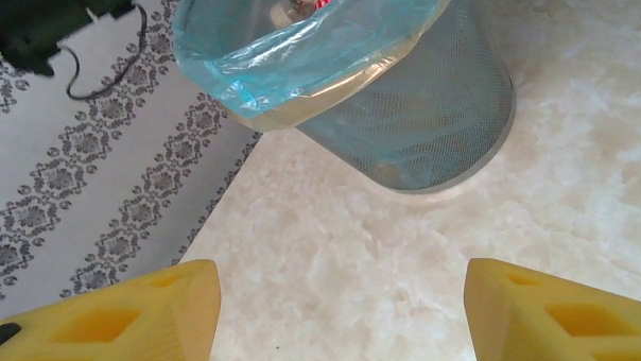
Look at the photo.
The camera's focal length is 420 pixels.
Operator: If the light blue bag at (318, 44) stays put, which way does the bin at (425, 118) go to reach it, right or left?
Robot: left
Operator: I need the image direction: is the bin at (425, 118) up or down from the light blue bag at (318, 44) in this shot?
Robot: down
